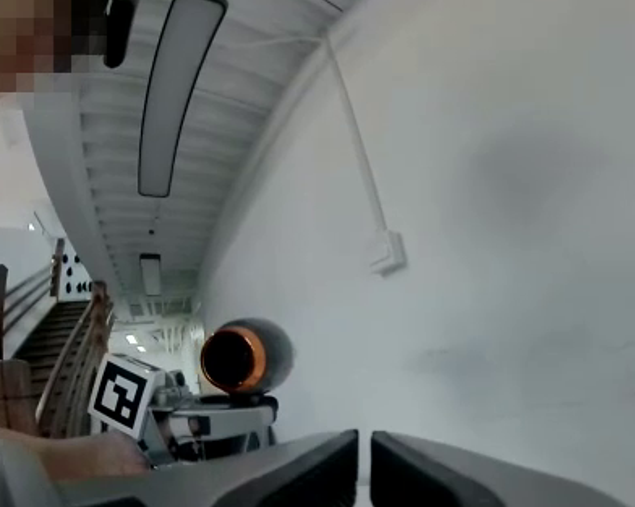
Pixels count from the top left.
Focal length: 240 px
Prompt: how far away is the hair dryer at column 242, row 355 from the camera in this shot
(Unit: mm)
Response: Depth: 214mm.

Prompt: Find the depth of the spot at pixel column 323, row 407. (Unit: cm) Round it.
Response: Roughly 80cm from the viewpoint.

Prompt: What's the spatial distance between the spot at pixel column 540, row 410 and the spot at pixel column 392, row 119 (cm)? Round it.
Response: The distance is about 78cm.

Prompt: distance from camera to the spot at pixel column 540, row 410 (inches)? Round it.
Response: 10in.

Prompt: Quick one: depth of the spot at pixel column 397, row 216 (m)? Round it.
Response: It's roughly 0.60m from the lens.

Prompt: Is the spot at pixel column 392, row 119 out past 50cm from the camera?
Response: yes

